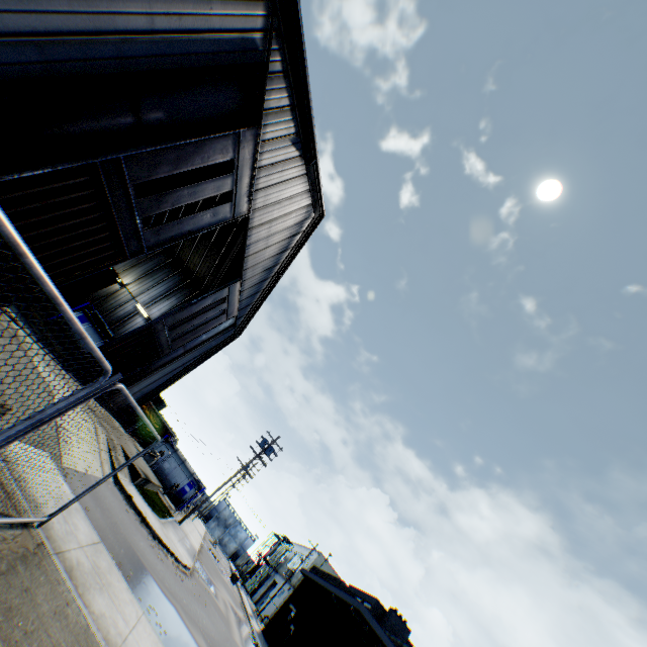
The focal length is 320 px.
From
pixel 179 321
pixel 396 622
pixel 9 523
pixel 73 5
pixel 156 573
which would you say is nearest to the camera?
pixel 9 523

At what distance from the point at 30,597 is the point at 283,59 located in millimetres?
15125

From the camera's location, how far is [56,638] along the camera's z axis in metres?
4.14

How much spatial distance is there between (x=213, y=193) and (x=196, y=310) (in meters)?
8.75

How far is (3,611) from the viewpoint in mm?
3643

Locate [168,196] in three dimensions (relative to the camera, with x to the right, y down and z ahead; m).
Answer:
(-5.97, -4.88, 12.45)

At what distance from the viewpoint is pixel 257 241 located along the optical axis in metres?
19.5

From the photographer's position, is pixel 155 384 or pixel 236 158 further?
pixel 155 384

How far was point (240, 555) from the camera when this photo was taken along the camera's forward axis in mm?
69438

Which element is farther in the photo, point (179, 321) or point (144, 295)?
point (144, 295)

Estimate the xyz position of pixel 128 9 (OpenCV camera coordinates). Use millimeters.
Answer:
(-4686, -7558, 7789)

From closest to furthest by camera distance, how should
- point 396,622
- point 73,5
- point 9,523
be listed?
point 9,523 < point 73,5 < point 396,622

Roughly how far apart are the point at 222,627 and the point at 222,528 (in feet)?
213

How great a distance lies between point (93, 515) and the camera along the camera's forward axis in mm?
9125

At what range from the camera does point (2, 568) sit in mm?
4059

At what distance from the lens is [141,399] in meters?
25.1

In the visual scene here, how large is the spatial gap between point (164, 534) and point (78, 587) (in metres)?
12.7

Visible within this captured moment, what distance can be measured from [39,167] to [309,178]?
12308 millimetres

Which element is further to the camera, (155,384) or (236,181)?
(155,384)

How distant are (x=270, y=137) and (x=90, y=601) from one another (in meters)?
15.4

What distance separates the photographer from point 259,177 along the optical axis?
50.4 feet

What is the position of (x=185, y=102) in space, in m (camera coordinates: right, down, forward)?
(-4.63, -7.41, 10.86)

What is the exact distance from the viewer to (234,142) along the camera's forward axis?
496 inches
